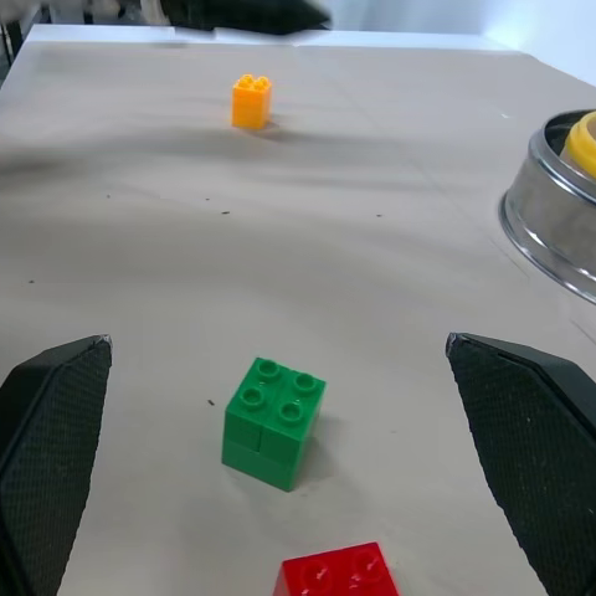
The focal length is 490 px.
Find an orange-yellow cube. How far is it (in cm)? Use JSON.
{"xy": [252, 92], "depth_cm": 44.2}
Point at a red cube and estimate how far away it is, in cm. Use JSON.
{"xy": [348, 571], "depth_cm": 14.1}
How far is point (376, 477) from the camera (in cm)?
20.3
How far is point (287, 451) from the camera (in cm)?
18.3
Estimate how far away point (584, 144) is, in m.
0.306
